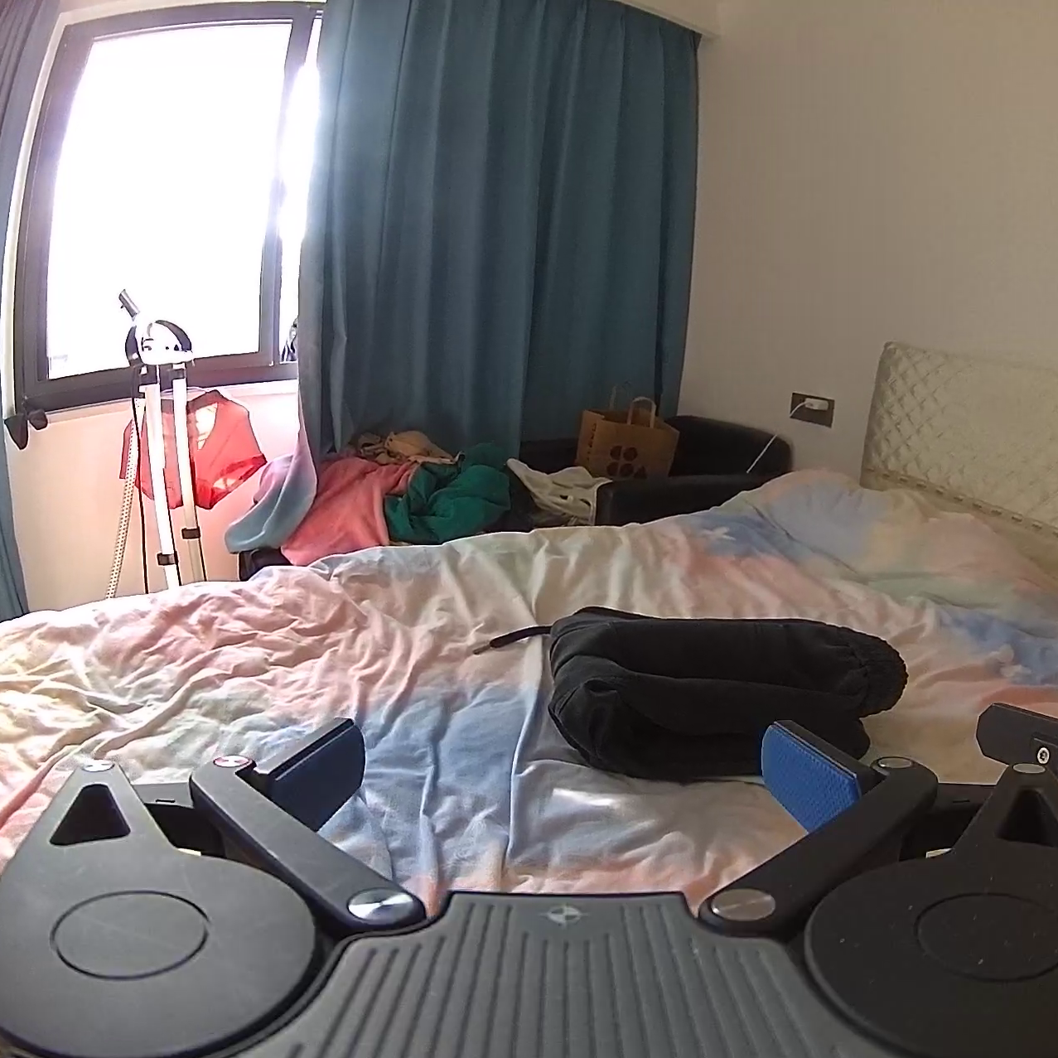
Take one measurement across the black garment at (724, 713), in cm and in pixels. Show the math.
Real size ≈ 15.1 cm
Edge pixels: (720, 778), (730, 619)
Size in the image = √((730 − 720)² + (778 − 619)²) = 159 px
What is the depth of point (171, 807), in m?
0.080
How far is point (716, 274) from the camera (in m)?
2.054
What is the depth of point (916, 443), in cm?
135.6
